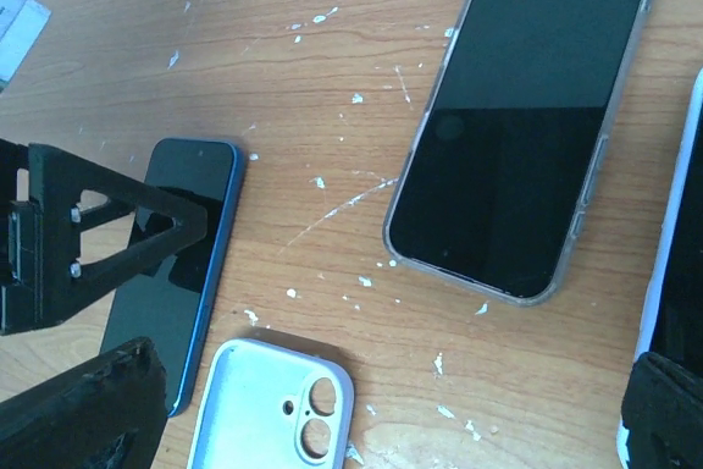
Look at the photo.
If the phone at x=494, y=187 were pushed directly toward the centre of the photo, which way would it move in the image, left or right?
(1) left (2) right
(1)

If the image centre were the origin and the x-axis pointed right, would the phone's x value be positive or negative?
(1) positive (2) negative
(1)

